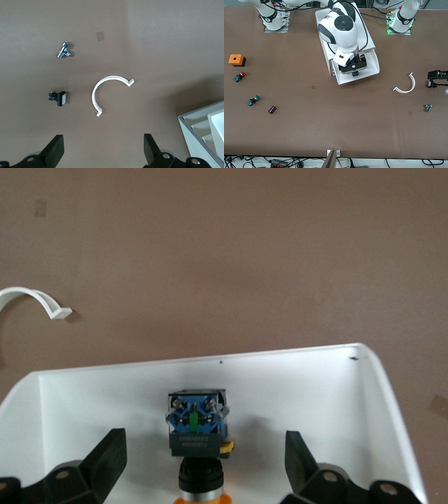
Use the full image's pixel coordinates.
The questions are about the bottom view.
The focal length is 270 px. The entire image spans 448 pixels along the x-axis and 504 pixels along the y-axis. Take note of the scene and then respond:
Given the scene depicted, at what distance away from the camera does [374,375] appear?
17.7cm

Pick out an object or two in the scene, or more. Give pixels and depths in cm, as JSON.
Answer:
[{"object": "drawer floor", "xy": [294, 393], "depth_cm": 19.3}, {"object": "button", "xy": [198, 438], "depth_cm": 17.1}]

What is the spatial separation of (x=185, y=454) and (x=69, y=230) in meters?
0.45

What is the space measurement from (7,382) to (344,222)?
615 mm

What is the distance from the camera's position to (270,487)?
19.8 cm

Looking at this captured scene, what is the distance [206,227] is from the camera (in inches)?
16.41

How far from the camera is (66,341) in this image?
458 millimetres

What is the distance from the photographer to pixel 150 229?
0.43m

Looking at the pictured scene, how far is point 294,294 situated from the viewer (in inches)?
15.47

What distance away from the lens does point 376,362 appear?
177 millimetres

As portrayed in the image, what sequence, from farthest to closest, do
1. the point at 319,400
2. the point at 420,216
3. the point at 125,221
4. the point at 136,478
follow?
the point at 125,221 → the point at 420,216 → the point at 136,478 → the point at 319,400

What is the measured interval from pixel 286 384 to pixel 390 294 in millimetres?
272

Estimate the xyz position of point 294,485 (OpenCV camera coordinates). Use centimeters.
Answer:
(3.2, 7.0, 12.7)

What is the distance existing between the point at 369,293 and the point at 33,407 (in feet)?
1.34

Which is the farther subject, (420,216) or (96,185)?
(96,185)

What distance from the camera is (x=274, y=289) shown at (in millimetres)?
398

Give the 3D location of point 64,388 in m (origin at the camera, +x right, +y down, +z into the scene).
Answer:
(-0.134, 0.043, 0.223)

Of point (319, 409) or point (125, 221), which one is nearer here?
point (319, 409)
